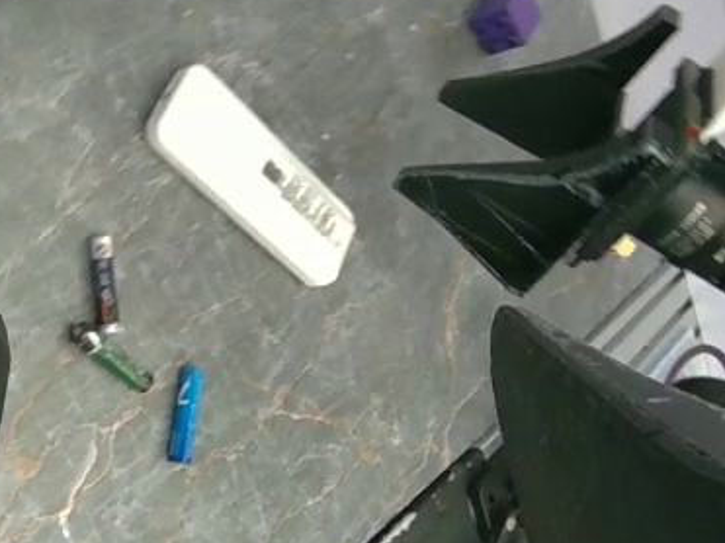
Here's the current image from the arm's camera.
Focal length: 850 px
Comparing point (327, 83) with point (12, 67), the nearer to the camera is point (12, 67).
A straight line from point (12, 67) to point (327, 83) would be 196mm long.
Weighing point (163, 20) against point (555, 18) for camera distance, the nearer is point (163, 20).
